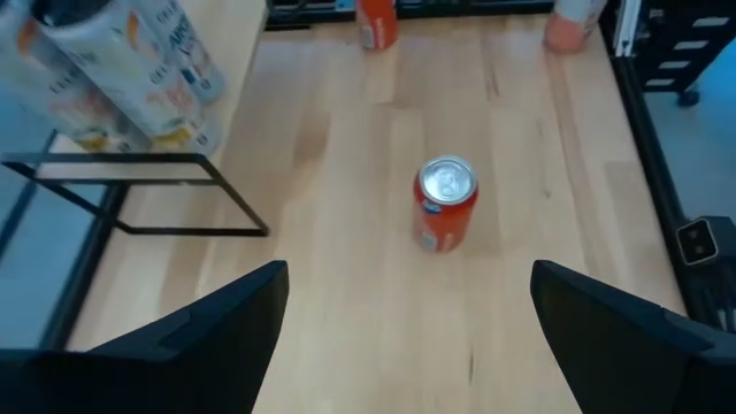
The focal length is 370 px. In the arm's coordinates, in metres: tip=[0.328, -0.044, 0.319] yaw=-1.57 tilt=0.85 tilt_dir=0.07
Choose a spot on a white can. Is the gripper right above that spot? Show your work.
White can: at (98, 29)
Spot straight below the gripper: (404, 375)
Offset right in the image: about -0.188 m
Offset up in the image: about 0.179 m
Image right, in the arm's axes = (cos(yaw), sin(yaw)) = (cos(-1.57), sin(-1.57)) = (0.001, -1.000)
Image up, in the arm's axes = (-sin(yaw), cos(yaw)) = (1.000, 0.001)
Move = offset right * image right + offset up * image up = -0.188 * (0.001, -1.000) + 0.179 * (1.000, 0.001) = (0.179, 0.188) m
Goal = tip + move = (0.328, -0.044) + (0.179, 0.188) = (0.507, 0.144) m
Distance to move = sqrt(0.179^2 + 0.188^2) = 0.260 m
Lined up (within 0.02 m)? 0.260 >= 0.02, so no
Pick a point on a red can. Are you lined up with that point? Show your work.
Red can: at (445, 183)
Spot straight below the gripper: (404, 375)
Offset right in the image: about 0.046 m
Offset up in the image: about 0.159 m
Image right, in the arm's axes = (cos(yaw), sin(yaw)) = (cos(-1.57), sin(-1.57)) = (0.001, -1.000)
Image up, in the arm's axes = (-sin(yaw), cos(yaw)) = (1.000, 0.001)
Move = offset right * image right + offset up * image up = 0.046 * (0.001, -1.000) + 0.159 * (1.000, 0.001) = (0.159, -0.046) m
Goal = tip + move = (0.328, -0.044) + (0.159, -0.046) = (0.487, -0.090) m
Distance to move = sqrt(0.159^2 + (-0.046)^2) = 0.166 m
Lined up (within 0.02 m)? 0.166 >= 0.02, so no
